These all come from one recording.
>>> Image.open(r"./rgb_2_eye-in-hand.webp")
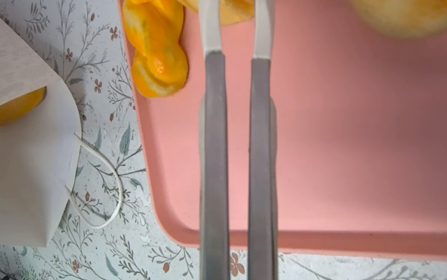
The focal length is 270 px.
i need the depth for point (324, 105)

The distance between the camera and point (324, 105) comes out to 0.157 m.

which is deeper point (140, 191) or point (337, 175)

Comparing how far point (140, 191) and point (337, 175) are from the camera, the farther is point (140, 191).

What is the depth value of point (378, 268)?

From the viewpoint of this photo, point (378, 268) is 0.147 m away.

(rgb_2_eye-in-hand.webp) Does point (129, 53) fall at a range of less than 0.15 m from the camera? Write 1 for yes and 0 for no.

0

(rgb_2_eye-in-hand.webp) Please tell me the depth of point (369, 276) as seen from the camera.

Relative to the camera, point (369, 276) sits at a depth of 0.150 m.

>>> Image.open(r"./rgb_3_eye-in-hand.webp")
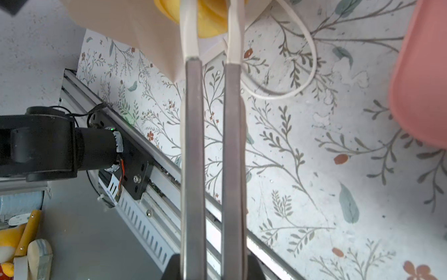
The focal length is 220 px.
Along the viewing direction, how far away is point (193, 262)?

Relative to the camera, point (193, 262) sits at a depth of 0.067 m.

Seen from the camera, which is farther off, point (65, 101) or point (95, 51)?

Of point (65, 101) and point (95, 51), the one farther from the camera is point (65, 101).

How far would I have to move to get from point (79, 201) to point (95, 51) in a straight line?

The direct distance between point (79, 201) and point (95, 51) works out to 0.299 m.

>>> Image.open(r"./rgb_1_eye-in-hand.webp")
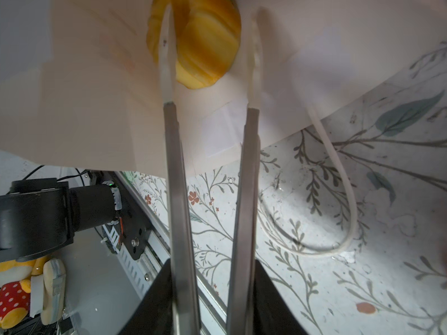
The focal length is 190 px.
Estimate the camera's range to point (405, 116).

The z-distance from the camera to point (405, 116) is 0.117 m.

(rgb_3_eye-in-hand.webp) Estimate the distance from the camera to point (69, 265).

From the lens, point (69, 265) is about 0.490 m away.

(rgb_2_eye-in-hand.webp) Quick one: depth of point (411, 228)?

The depth of point (411, 228) is 0.135 m.

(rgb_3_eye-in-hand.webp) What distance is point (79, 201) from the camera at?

Judging by eye, point (79, 201) is 0.471 m from the camera.

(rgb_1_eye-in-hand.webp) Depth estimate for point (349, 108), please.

Measured from the camera, point (349, 108) is 0.132 m away.

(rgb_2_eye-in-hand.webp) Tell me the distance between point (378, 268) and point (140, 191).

The Euclidean distance from point (378, 268) to point (140, 191) measures 0.207 m.

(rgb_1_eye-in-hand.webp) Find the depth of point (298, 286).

The z-distance from the camera to point (298, 286) is 0.158 m.

